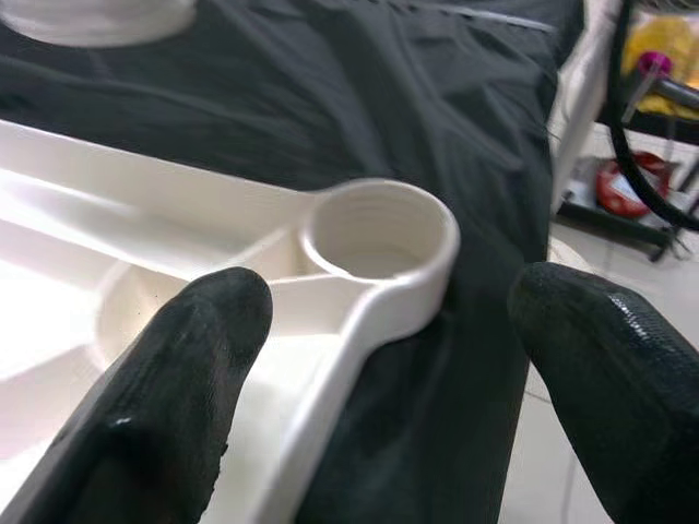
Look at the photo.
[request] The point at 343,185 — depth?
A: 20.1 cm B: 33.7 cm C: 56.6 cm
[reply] A
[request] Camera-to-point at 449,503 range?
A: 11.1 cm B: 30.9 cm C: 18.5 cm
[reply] A
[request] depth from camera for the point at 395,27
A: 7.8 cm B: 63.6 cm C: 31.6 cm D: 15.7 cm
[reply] C
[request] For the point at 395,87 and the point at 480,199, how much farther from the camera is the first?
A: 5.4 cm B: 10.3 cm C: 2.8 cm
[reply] A
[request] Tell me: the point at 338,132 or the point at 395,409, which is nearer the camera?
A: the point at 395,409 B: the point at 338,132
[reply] A
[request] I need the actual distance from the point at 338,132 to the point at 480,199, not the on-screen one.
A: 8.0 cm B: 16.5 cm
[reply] A
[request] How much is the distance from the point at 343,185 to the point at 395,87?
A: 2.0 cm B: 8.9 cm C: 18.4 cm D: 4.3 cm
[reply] B
